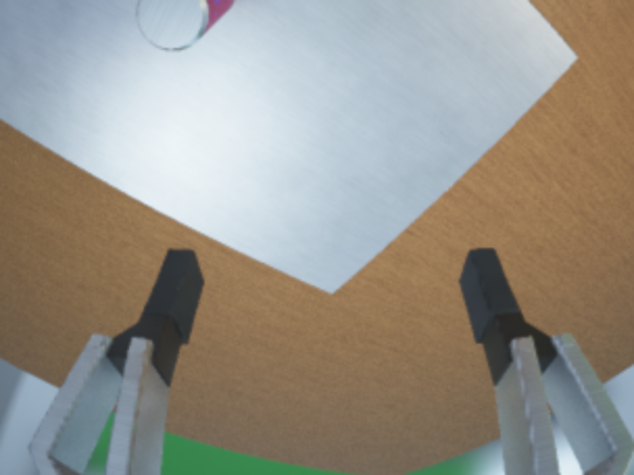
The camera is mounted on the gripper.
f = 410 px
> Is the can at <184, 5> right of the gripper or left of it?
left
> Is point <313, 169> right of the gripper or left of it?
left
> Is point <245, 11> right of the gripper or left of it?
left
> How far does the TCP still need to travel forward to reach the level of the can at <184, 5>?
22.5 centimetres
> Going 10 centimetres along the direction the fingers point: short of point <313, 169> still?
yes
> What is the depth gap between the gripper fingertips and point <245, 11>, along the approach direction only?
34.7 centimetres
